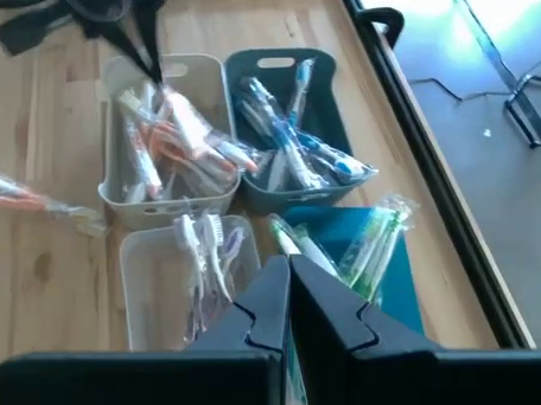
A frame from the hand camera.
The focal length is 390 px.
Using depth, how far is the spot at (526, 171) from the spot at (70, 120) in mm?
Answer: Looks like 1774 mm.
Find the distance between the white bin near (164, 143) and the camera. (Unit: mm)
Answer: Looks like 425 mm.
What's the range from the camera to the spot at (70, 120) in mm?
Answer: The camera is 481 mm from the spot at (70, 120).
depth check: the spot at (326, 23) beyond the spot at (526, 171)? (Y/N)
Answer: N
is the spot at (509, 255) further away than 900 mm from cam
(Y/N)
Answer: Y
